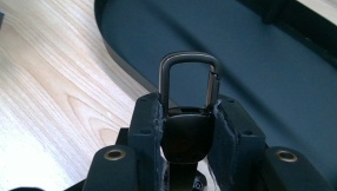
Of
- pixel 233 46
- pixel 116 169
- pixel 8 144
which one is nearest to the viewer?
pixel 116 169

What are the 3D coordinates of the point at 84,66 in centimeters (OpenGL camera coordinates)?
(-8.2, 2.8, -24.9)

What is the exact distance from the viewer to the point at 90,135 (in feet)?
0.73

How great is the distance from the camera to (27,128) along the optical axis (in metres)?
0.22

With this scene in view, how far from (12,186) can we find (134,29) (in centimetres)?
18.0

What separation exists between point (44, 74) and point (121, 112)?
0.09 meters

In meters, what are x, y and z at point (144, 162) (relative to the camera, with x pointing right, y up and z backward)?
(-0.007, -0.020, -0.074)

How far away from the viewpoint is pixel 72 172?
0.21 m

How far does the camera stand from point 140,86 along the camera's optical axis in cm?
24.2

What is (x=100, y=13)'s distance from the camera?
0.27m

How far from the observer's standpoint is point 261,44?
261mm

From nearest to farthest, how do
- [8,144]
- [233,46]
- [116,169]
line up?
[116,169]
[8,144]
[233,46]

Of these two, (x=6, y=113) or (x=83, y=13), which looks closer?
(x=6, y=113)

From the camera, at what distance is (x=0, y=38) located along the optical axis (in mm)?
258

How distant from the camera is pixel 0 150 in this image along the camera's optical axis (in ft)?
0.71

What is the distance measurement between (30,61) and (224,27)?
0.644 feet

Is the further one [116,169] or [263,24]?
[263,24]

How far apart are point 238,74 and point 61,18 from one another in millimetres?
191

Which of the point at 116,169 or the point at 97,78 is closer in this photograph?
the point at 116,169

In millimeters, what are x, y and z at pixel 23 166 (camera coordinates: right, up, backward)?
(-122, -60, -210)

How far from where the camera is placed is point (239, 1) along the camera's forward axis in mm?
280

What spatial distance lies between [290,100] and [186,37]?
117 millimetres

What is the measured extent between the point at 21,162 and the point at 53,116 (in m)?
0.05
